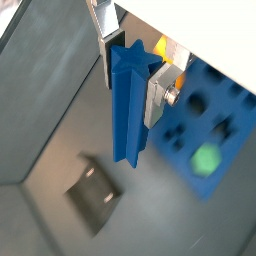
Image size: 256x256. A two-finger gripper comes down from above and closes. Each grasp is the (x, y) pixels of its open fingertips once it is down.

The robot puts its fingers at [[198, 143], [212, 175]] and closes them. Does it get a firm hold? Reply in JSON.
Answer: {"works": true}

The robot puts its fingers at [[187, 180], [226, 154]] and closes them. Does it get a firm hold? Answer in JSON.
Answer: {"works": true}

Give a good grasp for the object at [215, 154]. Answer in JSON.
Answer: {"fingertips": [[197, 141], [208, 180]]}

